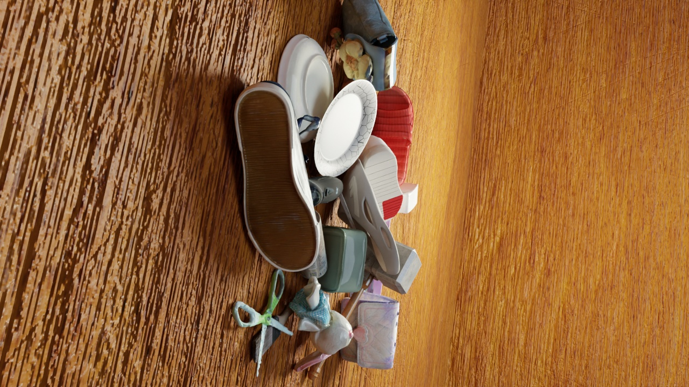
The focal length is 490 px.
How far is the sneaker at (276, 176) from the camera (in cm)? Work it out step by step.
Opposite edges: (252, 84), (290, 272)
Actual span parallel to the image plane ≈ 28.7 cm
Apparent span = sqrt((290 - 252)^2 + (272 - 84)^2) = 192 px
Depth = focal length * actual span / apparent span = 490 * 28.7 / 192 = 73.2 cm
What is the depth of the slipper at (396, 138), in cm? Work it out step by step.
Opposite edges: (410, 99), (398, 181)
Actual span parallel to the image plane ≈ 20.0 cm
Apparent span = sqrt((410 - 398)^2 + (181 - 99)^2) = 83 px
Depth = focal length * actual span / apparent span = 490 * 20.0 / 83 = 118.1 cm
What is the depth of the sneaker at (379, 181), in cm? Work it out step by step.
Opposite edges: (369, 138), (399, 210)
Actual span parallel to the image plane ≈ 18.0 cm
Apparent span = sqrt((399 - 369)^2 + (210 - 138)^2) = 78 px
Depth = focal length * actual span / apparent span = 490 * 18.0 / 78 = 113.1 cm
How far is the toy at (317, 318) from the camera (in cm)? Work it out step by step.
Opposite edges: (313, 276), (312, 365)
Actual span parallel to the image plane ≈ 15.9 cm
Apparent span = sqrt((313 - 312)^2 + (365 - 276)^2) = 89 px
Depth = focal length * actual span / apparent span = 490 * 15.9 / 89 = 87.5 cm
